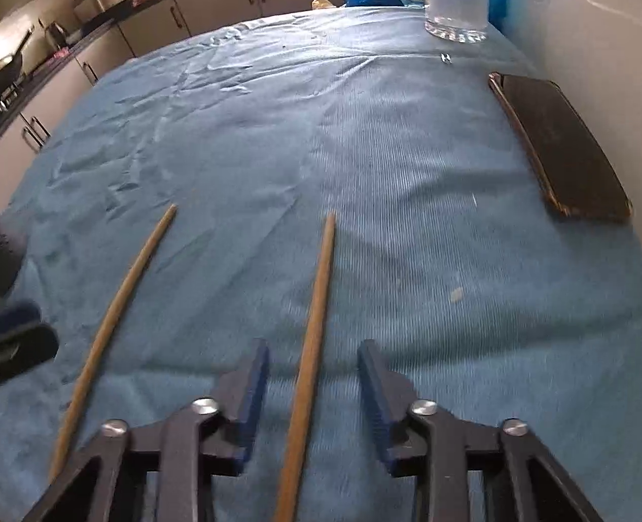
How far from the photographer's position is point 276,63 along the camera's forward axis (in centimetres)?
27.9

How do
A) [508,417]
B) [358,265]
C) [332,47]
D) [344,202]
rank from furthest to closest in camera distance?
[332,47] > [344,202] > [358,265] > [508,417]

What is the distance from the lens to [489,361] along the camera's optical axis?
122 mm

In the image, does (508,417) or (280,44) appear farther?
(280,44)

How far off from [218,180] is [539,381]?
0.736 feet

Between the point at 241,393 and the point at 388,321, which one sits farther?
the point at 388,321

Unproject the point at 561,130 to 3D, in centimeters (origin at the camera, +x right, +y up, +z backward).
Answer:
(18.8, 10.2, -17.2)

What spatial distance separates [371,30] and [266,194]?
281 millimetres

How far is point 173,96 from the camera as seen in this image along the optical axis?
0.946ft

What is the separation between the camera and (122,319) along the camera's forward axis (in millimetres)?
161

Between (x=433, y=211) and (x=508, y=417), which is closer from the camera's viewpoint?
(x=508, y=417)

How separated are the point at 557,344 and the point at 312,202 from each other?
156mm

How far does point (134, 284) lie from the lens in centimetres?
17.2

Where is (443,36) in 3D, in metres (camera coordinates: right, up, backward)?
(0.149, 0.267, -0.278)

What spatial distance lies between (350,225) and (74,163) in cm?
34.0

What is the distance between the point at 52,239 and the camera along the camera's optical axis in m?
0.21

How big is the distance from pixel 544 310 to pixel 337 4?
4.680 feet

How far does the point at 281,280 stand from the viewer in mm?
158

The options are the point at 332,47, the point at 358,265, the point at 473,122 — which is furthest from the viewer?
the point at 332,47

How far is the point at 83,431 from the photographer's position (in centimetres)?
12.6

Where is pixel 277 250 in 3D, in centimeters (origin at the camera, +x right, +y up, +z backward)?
(-2.4, 0.5, -16.7)

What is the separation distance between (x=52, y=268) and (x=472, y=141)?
1.141ft

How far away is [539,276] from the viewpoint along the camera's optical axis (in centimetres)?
13.6
